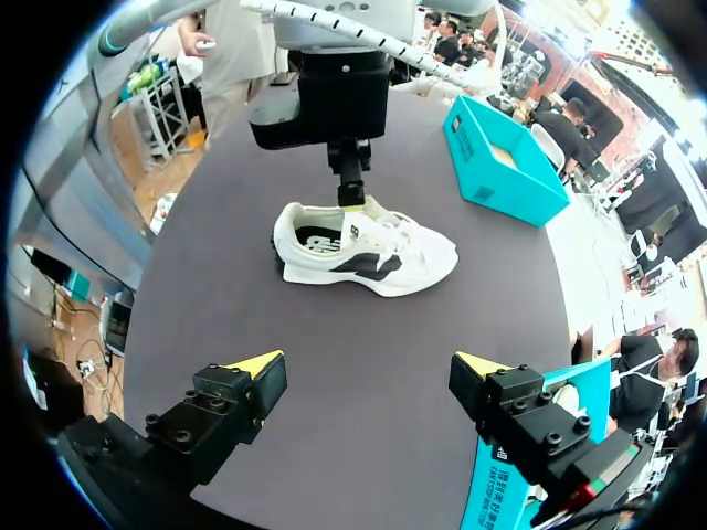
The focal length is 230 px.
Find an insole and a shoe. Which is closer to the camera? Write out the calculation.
Insole: at (320, 240), depth ≈ 33.8 cm
Shoe: at (373, 247), depth ≈ 29.4 cm
Comparison: 29.4 < 33.8
Closer to the camera: shoe
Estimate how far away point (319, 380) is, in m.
0.298
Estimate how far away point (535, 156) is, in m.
0.552
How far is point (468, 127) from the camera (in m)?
0.478
